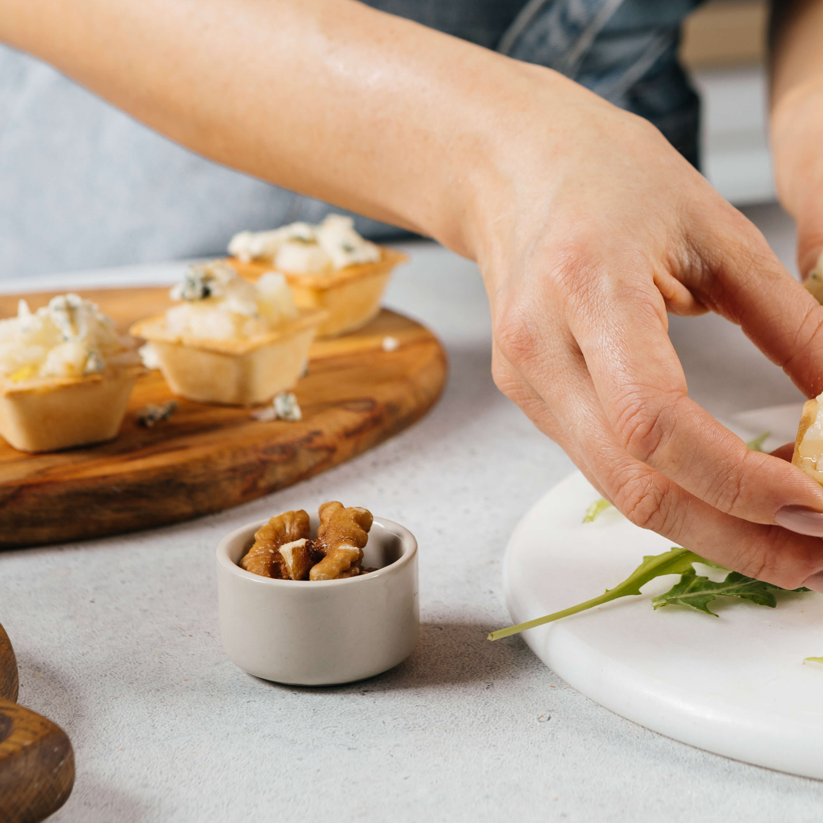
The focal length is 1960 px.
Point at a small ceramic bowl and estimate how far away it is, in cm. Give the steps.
Position in the image: (319, 613)
Edge pixels: (222, 622), (415, 604)
Apparent span = √((415 - 222)² + (622 - 604)²) = 194 px
Actual span ≈ 5.2 cm
Distance = focal length · actual span / apparent span = 1960 · 5.2 / 194 = 52.5 cm
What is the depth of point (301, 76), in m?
0.628
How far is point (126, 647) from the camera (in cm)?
55.5
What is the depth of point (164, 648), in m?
0.554
